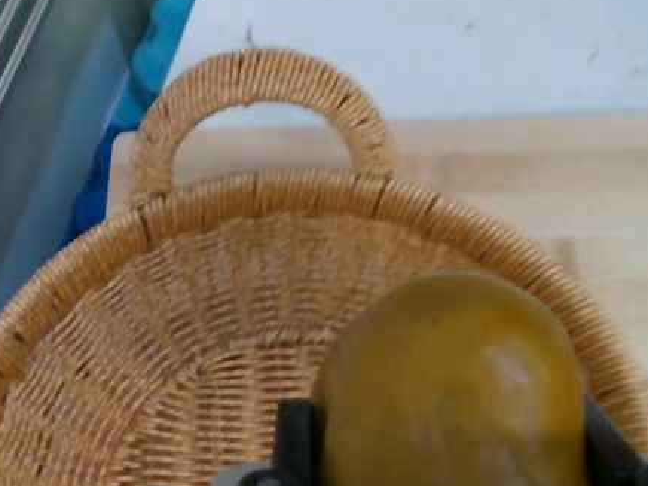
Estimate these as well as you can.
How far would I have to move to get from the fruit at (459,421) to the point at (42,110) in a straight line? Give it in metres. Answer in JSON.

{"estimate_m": 0.705}

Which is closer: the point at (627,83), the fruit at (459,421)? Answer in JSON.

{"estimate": "fruit at (459,421)"}

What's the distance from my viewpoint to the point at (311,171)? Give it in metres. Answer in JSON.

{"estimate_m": 0.369}

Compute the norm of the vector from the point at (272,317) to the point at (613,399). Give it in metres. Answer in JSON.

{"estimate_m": 0.151}

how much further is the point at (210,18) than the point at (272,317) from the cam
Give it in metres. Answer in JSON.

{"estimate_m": 0.114}

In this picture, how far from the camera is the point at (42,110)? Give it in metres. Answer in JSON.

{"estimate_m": 0.788}

